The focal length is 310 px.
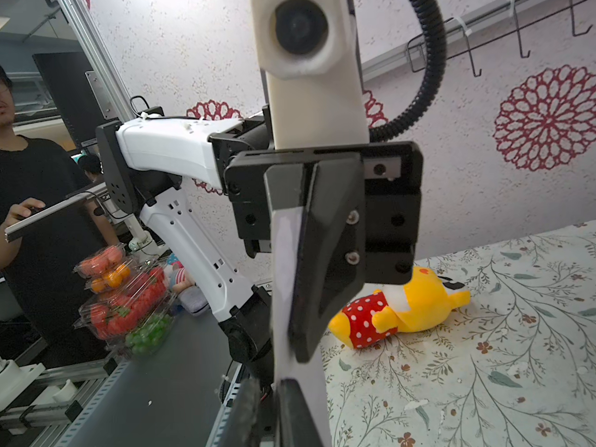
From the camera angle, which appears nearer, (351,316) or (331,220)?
(331,220)

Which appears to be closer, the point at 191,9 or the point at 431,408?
the point at 431,408

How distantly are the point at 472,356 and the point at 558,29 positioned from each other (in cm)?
51.2

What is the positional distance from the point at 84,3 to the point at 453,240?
0.940 metres

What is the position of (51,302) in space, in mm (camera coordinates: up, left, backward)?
(-210, 707, -822)

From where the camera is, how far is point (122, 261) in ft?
2.475

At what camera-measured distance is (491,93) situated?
0.597 metres

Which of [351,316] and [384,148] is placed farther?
[351,316]

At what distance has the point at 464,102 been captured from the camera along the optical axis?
1.998 ft

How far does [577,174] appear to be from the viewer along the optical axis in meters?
0.633

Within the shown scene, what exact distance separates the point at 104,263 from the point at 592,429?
85.9cm

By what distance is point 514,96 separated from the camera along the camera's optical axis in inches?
23.41

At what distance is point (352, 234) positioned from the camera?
0.465 ft

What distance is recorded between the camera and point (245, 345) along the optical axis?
17.09 inches

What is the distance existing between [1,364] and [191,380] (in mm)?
618

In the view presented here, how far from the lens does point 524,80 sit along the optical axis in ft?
1.912

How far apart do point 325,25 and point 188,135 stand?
0.742ft

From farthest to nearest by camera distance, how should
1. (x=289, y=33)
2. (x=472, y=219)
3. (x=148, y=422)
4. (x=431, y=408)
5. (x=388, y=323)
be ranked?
(x=472, y=219) → (x=148, y=422) → (x=388, y=323) → (x=431, y=408) → (x=289, y=33)

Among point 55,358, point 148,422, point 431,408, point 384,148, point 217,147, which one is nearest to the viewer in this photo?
point 384,148

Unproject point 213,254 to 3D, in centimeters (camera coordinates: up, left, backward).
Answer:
(-4.2, 12.5, -43.9)

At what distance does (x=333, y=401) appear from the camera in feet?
1.476

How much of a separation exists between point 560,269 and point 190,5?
0.787 metres

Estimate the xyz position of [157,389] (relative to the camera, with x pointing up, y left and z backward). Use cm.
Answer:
(-31.2, 28.6, -60.1)
